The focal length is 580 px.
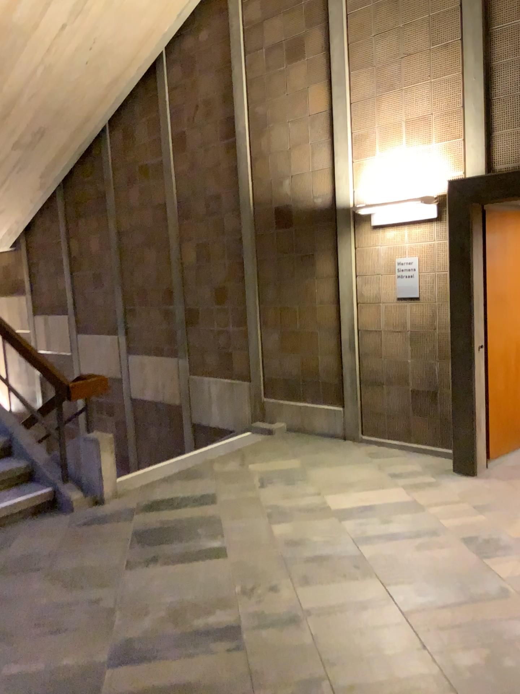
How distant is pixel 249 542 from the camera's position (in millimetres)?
3512

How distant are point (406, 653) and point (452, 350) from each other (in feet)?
8.66

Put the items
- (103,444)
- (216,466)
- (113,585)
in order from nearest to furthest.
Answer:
(113,585) < (103,444) < (216,466)

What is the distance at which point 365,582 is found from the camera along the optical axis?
297 cm

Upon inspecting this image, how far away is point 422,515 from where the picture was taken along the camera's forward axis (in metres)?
3.75

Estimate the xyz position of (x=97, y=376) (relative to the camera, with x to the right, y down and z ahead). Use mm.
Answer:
(-1255, 291, 4480)

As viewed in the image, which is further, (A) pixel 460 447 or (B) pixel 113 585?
(A) pixel 460 447

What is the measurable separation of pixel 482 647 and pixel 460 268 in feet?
9.21

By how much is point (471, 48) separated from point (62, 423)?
422 centimetres

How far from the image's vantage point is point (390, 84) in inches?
191

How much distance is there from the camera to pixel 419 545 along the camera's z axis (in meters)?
3.35

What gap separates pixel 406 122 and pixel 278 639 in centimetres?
404

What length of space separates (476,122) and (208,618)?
3.93 meters

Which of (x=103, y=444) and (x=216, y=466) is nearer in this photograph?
(x=103, y=444)

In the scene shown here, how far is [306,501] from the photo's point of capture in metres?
4.09

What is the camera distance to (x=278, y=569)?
3168 mm

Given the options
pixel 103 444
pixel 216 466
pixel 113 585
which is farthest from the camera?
pixel 216 466

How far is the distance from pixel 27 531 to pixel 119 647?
1.60 metres

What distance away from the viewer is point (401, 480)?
4.40m

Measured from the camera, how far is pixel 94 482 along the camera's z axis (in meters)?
4.33

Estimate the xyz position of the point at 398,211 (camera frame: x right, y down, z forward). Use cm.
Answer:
(120, -110, 495)

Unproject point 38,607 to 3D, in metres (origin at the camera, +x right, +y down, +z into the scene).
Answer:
(-1.12, 1.36, 2.92)
